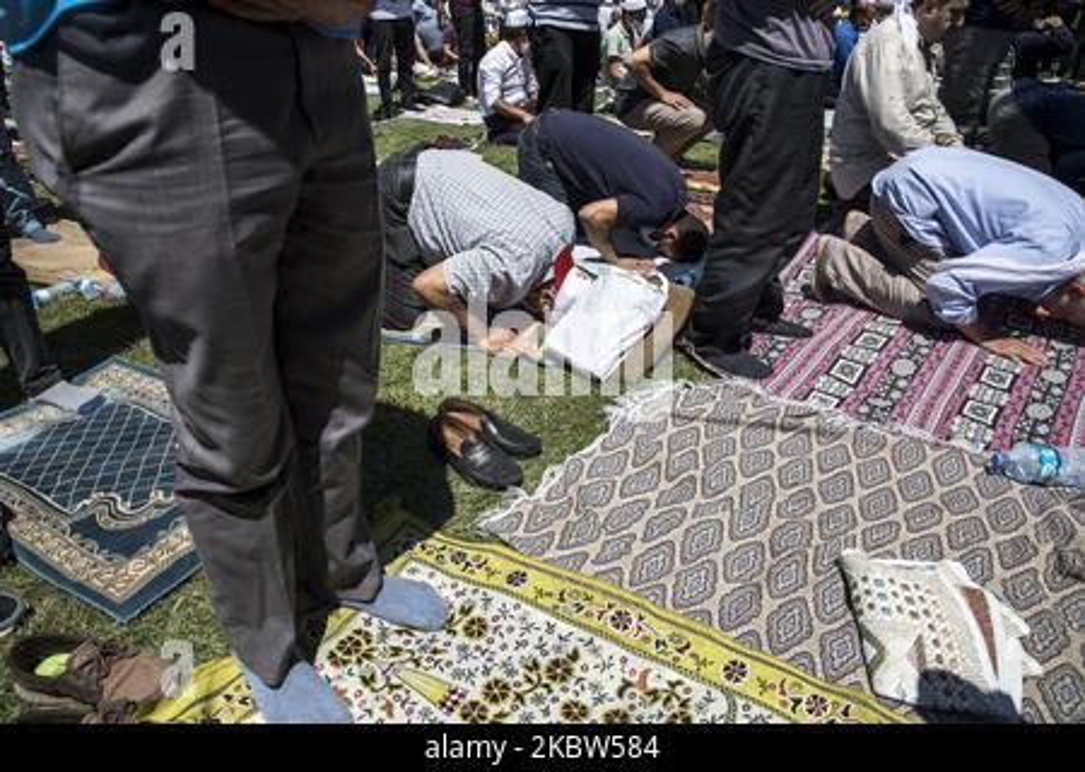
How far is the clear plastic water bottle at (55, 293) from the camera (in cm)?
390.6
